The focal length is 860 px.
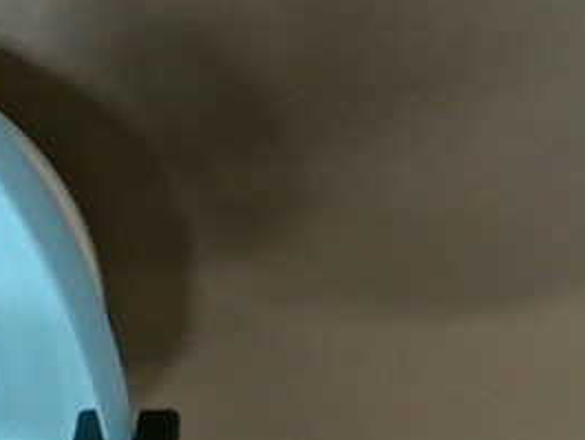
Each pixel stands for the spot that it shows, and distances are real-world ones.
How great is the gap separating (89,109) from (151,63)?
0.111ft

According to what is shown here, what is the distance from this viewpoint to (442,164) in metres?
0.30

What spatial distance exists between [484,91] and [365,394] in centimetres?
13.4

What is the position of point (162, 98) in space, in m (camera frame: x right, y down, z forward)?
(-0.049, -0.045, 0.312)

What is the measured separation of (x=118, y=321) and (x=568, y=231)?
0.18m

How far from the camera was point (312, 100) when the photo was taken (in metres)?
0.30

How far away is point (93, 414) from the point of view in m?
0.15

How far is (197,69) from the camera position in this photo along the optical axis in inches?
11.97

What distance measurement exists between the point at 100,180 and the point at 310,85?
0.10 meters

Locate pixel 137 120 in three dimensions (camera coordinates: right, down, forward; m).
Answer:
(-0.059, -0.038, 0.319)

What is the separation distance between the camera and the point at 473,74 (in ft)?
0.93

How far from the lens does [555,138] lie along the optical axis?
0.29 metres

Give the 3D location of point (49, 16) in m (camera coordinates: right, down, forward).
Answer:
(-0.091, -0.076, 0.308)

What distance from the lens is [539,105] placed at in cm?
28.3

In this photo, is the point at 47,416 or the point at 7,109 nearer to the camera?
the point at 47,416

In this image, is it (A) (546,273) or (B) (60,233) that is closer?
(B) (60,233)

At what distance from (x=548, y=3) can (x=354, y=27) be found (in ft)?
0.20

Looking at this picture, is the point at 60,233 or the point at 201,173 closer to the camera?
the point at 60,233

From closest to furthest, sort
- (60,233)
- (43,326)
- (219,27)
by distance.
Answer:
(60,233)
(43,326)
(219,27)

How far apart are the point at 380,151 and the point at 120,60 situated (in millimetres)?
100

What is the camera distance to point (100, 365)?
14.6 cm

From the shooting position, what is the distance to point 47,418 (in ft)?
0.59

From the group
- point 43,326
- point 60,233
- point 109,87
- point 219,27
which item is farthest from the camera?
point 109,87
